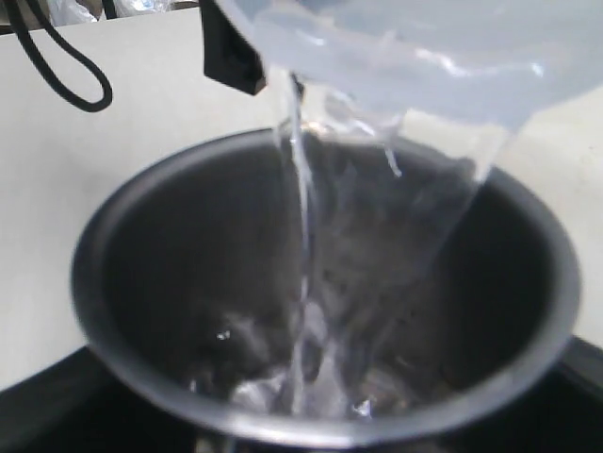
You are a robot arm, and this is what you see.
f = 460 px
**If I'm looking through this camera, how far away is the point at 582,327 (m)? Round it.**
0.16 metres

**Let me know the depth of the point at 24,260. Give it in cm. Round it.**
19 centimetres

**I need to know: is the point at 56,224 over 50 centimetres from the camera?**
No

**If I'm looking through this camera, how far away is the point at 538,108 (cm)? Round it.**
27 centimetres

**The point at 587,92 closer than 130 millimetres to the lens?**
No

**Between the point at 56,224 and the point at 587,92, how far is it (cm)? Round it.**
31 centimetres

